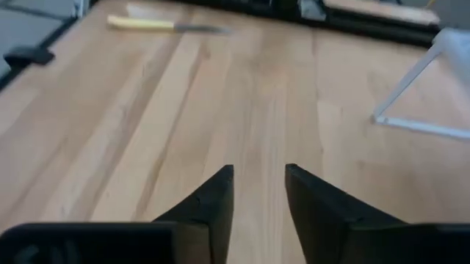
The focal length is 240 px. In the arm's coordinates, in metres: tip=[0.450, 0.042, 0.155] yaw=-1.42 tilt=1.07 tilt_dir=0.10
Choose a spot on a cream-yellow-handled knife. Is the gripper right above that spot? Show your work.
Cream-yellow-handled knife: at (121, 22)
Going straight down, the gripper lands at: (232, 255)
Error right in the picture: about -0.198 m
Error up in the picture: about 0.346 m
Picture right, in the arm's axes = (cos(yaw), sin(yaw)) = (cos(-1.42), sin(-1.42)) = (0.150, -0.989)
Picture up, in the arm's axes = (-sin(yaw), cos(yaw)) = (0.989, 0.150)
Move = error right * picture right + error up * picture up = -0.198 * (0.150, -0.989) + 0.346 * (0.989, 0.150) = (0.312, 0.248) m
New position = tip + move = (0.450, 0.042) + (0.312, 0.248) = (0.762, 0.290) m
Length of the move = sqrt(0.312^2 + 0.248^2) = 0.399 m
Lined up (within 0.02 m)? 0.399 >= 0.02, so no
